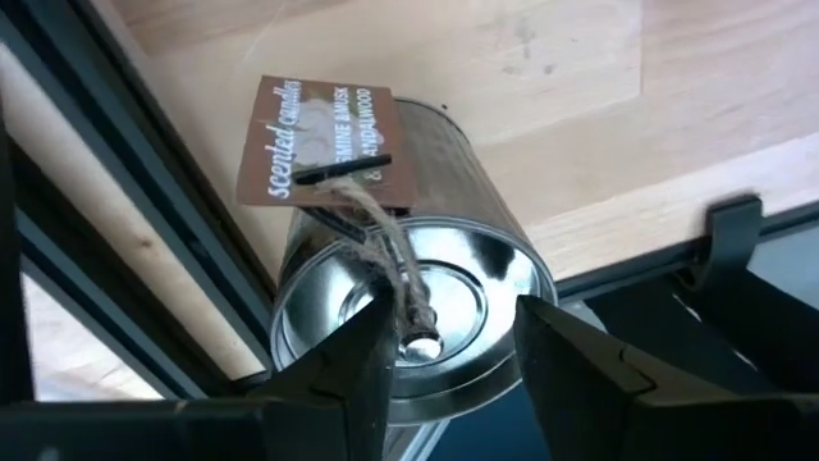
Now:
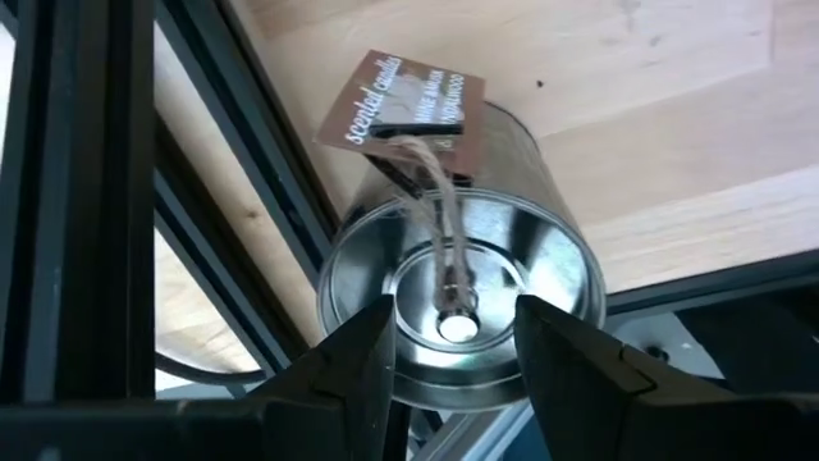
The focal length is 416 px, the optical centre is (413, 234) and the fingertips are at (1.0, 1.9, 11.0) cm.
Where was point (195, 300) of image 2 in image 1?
[77, 338]
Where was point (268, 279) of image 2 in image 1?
[169, 309]
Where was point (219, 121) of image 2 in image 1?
[96, 150]
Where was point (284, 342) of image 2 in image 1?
[194, 371]
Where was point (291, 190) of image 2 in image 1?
[190, 219]
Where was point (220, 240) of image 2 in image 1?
[104, 273]
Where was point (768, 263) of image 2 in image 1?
[637, 258]
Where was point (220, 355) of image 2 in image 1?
[118, 391]
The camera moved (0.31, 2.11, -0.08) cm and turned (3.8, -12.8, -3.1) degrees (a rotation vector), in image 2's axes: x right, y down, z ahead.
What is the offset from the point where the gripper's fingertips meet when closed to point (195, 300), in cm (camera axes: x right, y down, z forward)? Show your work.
Same point in image 1: (77, 338)
Lens distortion: small
Without the rotation = (77, 338) rotated by (-3.8, 12.8, 3.1) degrees = (200, 338)
Parallax in y = 338 − 300 = 38 px
Pixels from centre = 338 − 234 = 104 px
Depth = (focal length × move down − pixels from centre × move ahead) / parallax = (416 × 2.11 − 104 × (-0.08)) / 38 = (877.76 − (-8.32)) / 38 = 886.08 / 38 = 23.3 cm
Right of the camera = (x − centre x) × depth / focal length = (195 − 413) × 23.3 / 416 = -12.2 cm
Down from the camera = (y − centre y) × depth / focal length = (300 − 234) × 23.3 / 416 = 3.7 cm
Offset = (right, down, depth) − fingertips = (-12.2, 3.7, 23.3) − (1.0, 1.9, 11.0) = (-13.2, 1.8, 12.3) cm
Would closing now pinch that exact spot? no
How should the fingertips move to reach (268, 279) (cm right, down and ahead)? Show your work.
Same point in image 1: (169, 309)
Lens distortion: small
Without the rotation = (169, 309) rotated by (-3.8, 12.8, 3.1) degrees = (275, 319)
Parallax in y = 319 − 279 = 40 px
Pixels from centre = 319 − 234 = 85 px
Depth = (focal length × move down − pixels from centre × move ahead) / parallax = (416 × 2.11 − 85 × (-0.08)) / 40 = (877.76 − (-6.8)) / 40 = 884.56 / 40 = 22.1 cm
Right of the camera = (x − centre x) × depth / focal length = (268 − 413) × 22.1 / 416 = -7.7 cm
Down from the camera = (y − centre y) × depth / focal length = (279 − 234) × 22.1 / 416 = 2.4 cm
Offset = (right, down, depth) − fingertips = (-7.7, 2.4, 22.1) − (1.0, 1.9, 11.0) = (-8.7, 0.5, 11.1) cm
Would closing now pinch that exact spot? no
